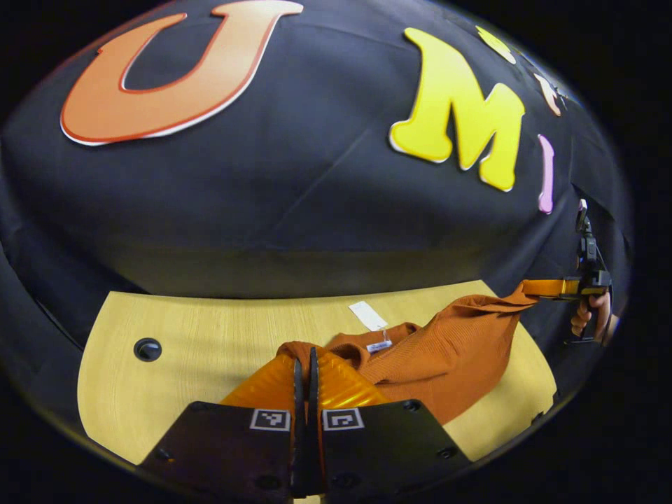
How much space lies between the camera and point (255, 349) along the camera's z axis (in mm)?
297

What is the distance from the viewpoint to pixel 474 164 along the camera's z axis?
28.8 centimetres

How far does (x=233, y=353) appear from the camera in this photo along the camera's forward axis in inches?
10.96

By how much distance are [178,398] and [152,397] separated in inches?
1.73

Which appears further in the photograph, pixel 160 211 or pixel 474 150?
pixel 474 150

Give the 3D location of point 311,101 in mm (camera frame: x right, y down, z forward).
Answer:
(-18, -174, 179)

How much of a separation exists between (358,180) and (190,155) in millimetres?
193

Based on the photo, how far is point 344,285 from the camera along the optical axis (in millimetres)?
403

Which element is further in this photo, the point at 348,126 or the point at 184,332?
the point at 184,332

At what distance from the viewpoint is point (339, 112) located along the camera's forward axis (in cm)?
19.4

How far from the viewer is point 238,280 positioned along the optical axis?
323 millimetres

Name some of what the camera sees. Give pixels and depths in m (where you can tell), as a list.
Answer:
- wooden table (199,336): 0.282 m
- rust-orange knit garment (443,350)
- white tag (367,315): 0.417 m

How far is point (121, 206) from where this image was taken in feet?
0.566

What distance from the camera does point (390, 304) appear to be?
45.6 centimetres

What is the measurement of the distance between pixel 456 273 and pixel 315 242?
0.393 meters

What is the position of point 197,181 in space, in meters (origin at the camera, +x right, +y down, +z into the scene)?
(-0.146, -0.088, 0.197)

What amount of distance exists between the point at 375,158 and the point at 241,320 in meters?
0.342

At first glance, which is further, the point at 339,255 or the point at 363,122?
the point at 339,255
